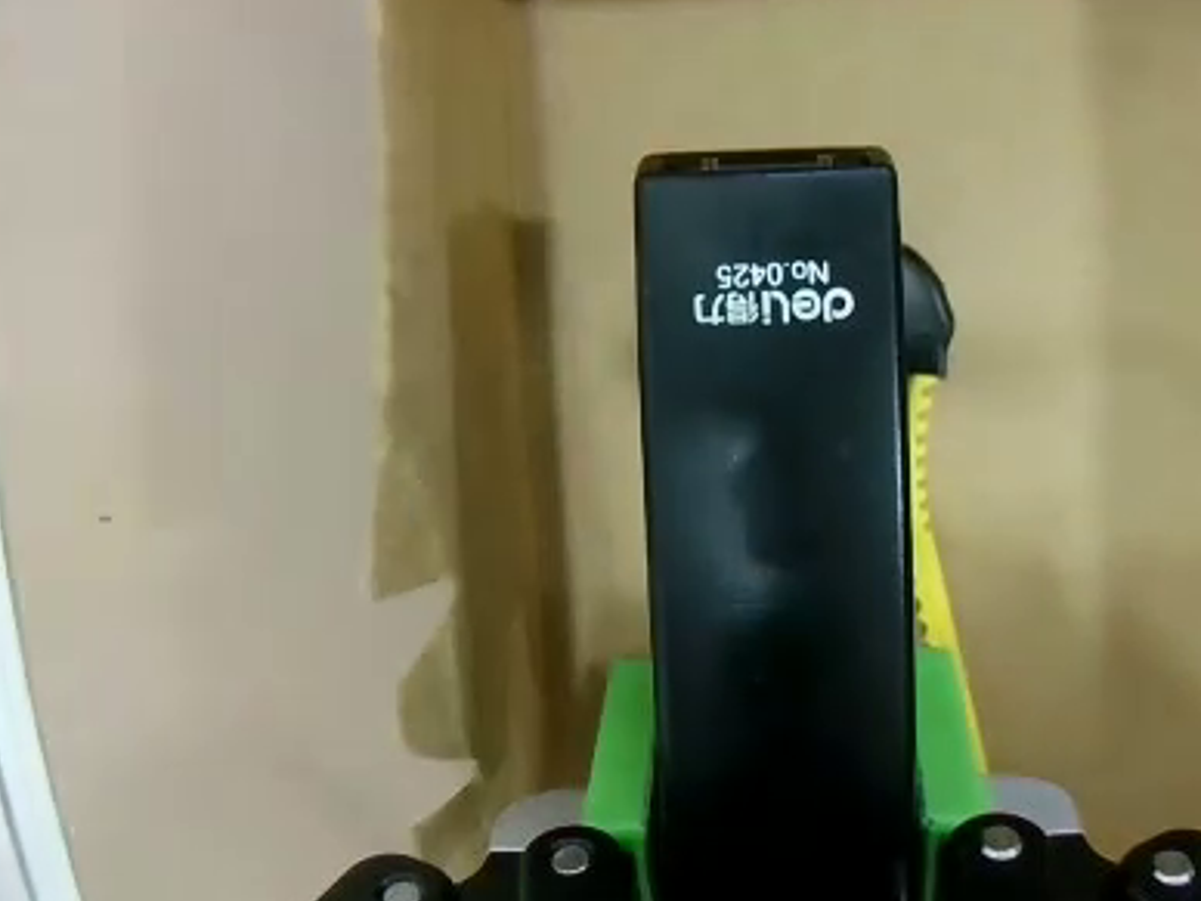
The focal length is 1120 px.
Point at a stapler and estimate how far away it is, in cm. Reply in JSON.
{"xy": [769, 571], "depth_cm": 11.1}
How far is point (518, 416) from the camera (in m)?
0.189
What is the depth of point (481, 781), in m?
0.135
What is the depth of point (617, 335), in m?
0.204
